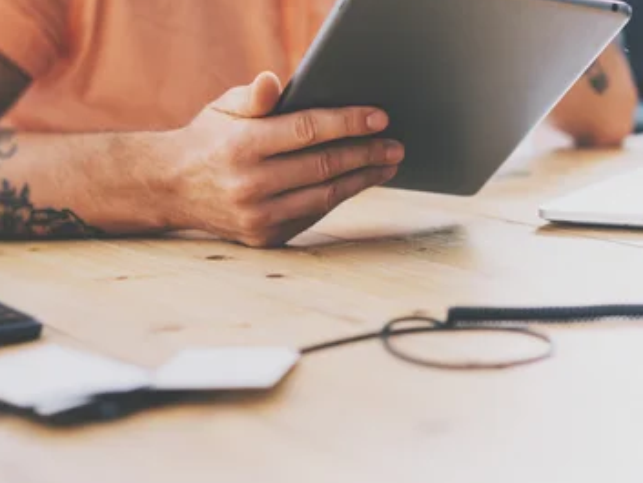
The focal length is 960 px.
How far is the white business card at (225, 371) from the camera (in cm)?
41.8
